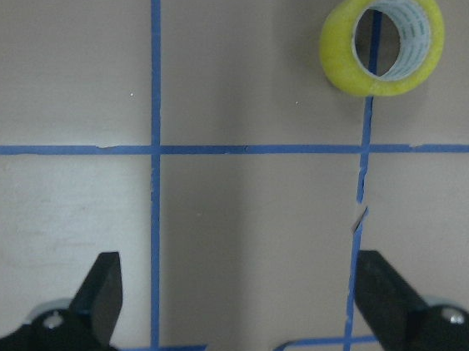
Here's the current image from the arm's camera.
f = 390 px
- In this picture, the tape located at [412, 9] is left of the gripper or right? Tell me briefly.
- That's right.
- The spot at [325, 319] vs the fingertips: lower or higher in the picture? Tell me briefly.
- In the picture, the spot at [325, 319] appears lower than the fingertips.
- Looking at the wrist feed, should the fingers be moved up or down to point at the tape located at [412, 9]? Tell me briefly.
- Shift up.
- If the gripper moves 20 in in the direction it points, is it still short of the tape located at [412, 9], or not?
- No.
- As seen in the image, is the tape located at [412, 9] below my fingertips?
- No.
